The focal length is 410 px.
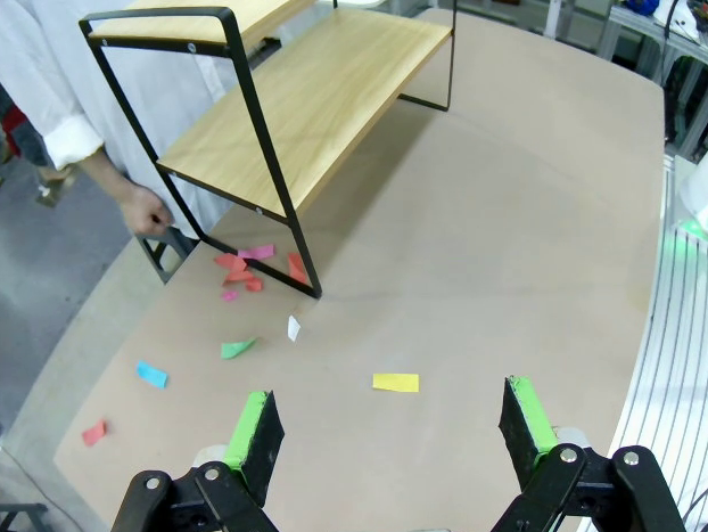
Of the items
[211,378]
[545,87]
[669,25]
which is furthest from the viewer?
[669,25]

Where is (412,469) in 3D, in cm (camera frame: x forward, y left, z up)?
(39.2, -6.0, -21.2)

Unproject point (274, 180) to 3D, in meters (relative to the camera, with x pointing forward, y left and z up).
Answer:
(0.325, 0.064, 0.069)

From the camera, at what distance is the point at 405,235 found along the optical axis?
21.33 inches

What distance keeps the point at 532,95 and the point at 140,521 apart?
810 millimetres

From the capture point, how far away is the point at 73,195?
1919mm

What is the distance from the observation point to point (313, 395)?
17.50 inches

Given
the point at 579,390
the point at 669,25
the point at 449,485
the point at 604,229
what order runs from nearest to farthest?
the point at 449,485, the point at 579,390, the point at 604,229, the point at 669,25

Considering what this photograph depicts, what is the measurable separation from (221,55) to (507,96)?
1.988ft

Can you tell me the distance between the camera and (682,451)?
0.456m

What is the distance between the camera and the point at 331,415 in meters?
0.431

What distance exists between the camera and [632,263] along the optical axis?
1.591 ft

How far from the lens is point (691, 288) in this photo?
0.599 meters

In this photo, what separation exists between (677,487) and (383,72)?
745 mm

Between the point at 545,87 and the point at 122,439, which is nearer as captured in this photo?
the point at 122,439

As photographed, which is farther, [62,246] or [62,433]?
[62,246]

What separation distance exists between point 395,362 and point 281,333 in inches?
5.51

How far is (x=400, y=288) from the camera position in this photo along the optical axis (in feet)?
1.649

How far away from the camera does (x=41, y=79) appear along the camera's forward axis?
44.6 cm

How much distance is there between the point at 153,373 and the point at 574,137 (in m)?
0.740

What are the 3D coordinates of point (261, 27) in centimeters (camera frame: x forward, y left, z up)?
(23.2, 6.0, 15.3)

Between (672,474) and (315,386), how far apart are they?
566 millimetres

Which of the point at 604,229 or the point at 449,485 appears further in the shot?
the point at 604,229
